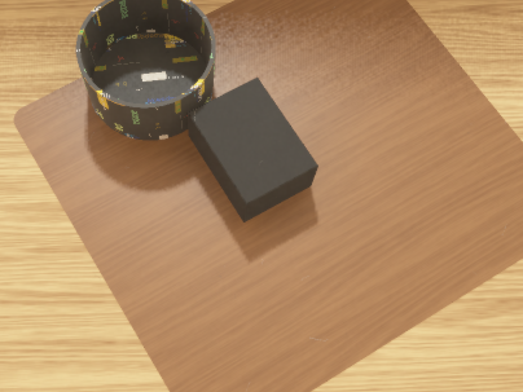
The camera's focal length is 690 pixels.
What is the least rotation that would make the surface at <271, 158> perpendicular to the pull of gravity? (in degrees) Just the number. 0
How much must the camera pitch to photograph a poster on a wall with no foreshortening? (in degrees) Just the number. 67
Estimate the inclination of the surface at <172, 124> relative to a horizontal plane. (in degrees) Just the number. 88
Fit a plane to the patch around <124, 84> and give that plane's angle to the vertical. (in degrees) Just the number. 90
